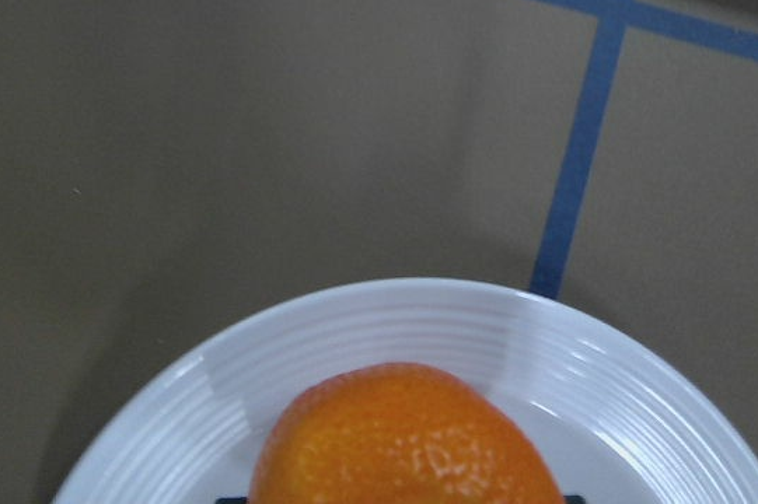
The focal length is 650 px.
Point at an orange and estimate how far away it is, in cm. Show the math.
Location: (395, 433)
Endpoints: (271, 433), (521, 433)
Span in the image = 521 - 271 = 250 px
Physical span ≈ 6.2 cm
Depth = focal length · physical span / span in the image = 650 · 6.2 / 250 = 16.1 cm
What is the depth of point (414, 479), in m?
0.14
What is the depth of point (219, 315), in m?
0.22
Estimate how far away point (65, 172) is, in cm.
22.3
